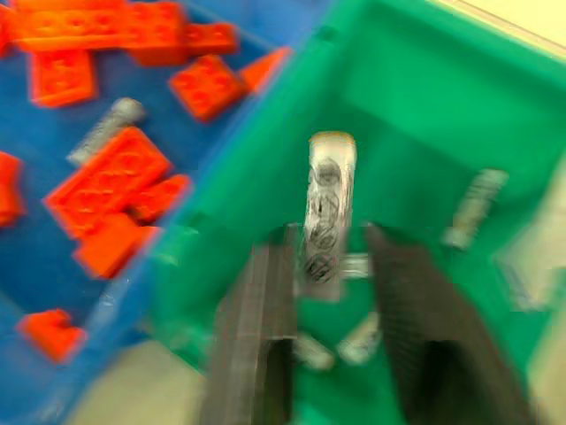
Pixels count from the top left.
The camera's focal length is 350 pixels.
**Question:** Could you check which is nearer to the camera, the surface at (76,172) or the surface at (214,193)?
**Answer:** The surface at (214,193)

**Question:** What is the distance between the surface at (62,61) and the surface at (113,158), measured point to point? Report lengths in centimetres.
**Answer:** 7.5 centimeters

**Question:** the depth at the surface at (477,30)? Report lengths in centimetres.
**Answer:** 13.8 centimeters

**Question:** Tell me the depth offset from the surface at (328,171) to the surface at (62,61). Report lengths in centimetres.
**Answer:** 10.8 centimeters

**Question:** Is the surface at (241,140) nearer the camera than the surface at (113,158), or is it the reverse?
**Answer:** The surface at (241,140)

**Question:** How far is it from the surface at (214,193) over to the surface at (477,30)? Report lengths in centimetres.
**Answer:** 12.3 centimeters

